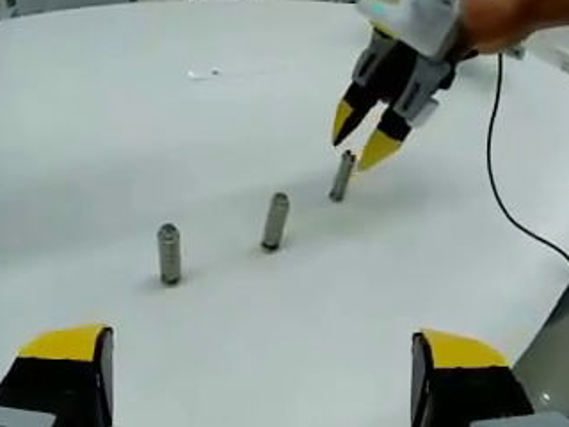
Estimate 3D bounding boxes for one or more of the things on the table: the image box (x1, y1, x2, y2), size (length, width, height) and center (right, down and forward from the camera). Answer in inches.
silver metal cylinder: [158, 224, 181, 285]; [0.6, 0.4, 2.2]; [-3.3, 1.4, 10.6] in
silver metal cylinder: [261, 192, 290, 253]; [0.5, 0.5, 2.2]; [-0.3, 0.4, 12.4] in

